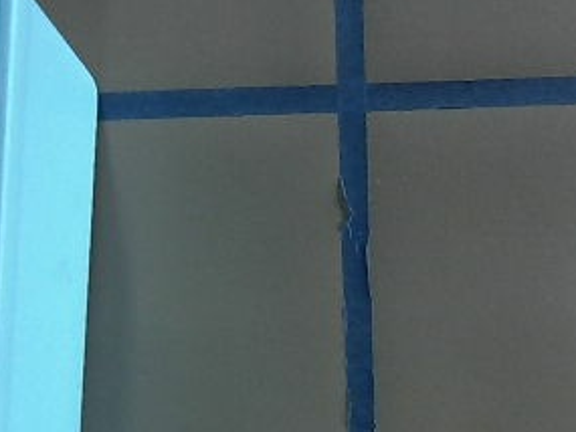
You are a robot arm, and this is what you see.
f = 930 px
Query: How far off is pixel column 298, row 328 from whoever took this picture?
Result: around 34.3 cm
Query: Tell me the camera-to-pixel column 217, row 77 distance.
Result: around 35.4 cm
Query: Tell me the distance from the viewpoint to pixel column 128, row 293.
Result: around 34.9 cm
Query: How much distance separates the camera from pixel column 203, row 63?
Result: around 35.4 cm
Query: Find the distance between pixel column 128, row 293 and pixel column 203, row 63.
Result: around 8.9 cm
